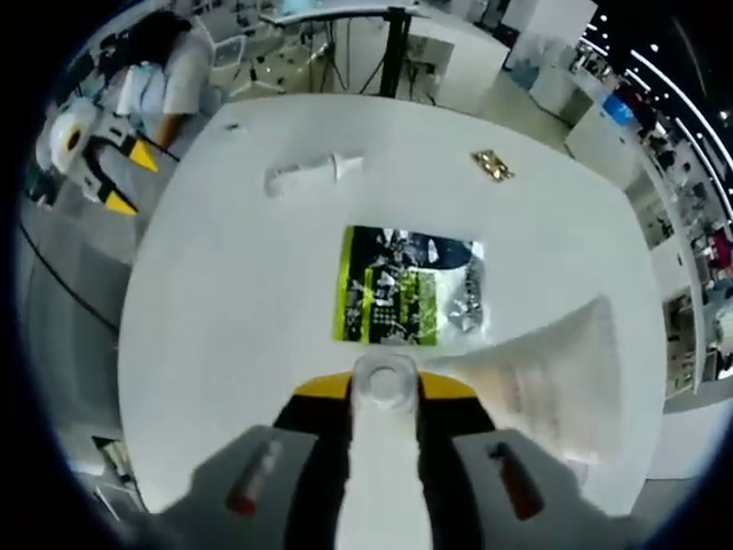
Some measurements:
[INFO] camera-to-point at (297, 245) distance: 9 in
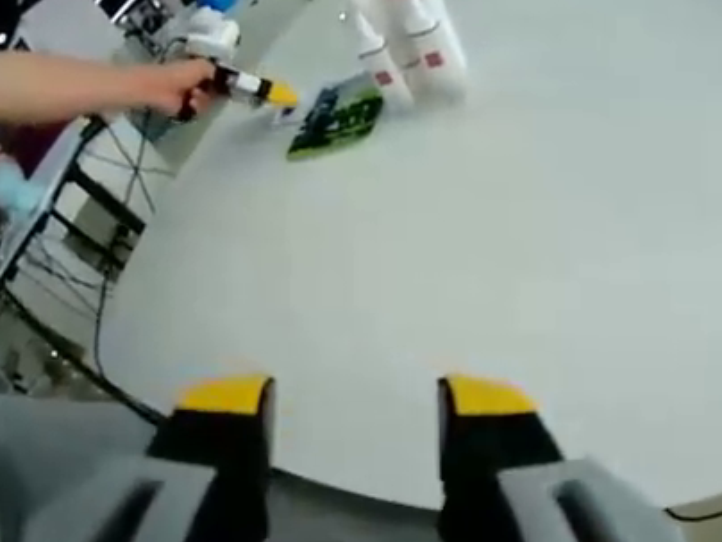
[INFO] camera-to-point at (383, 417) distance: 8 in
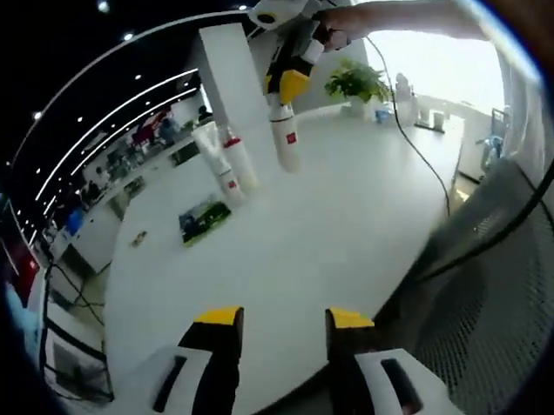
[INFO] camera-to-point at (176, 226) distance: 16 in
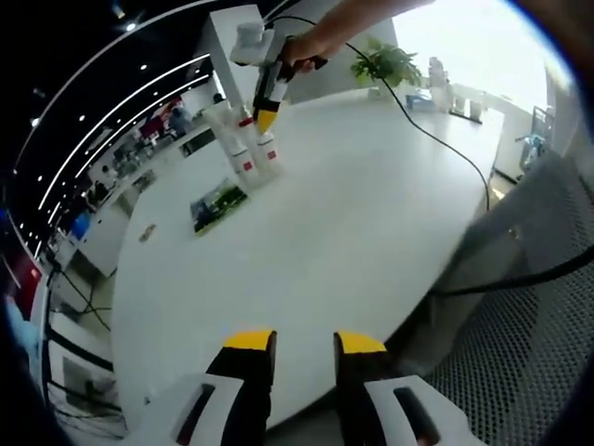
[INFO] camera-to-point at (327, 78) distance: 84 in
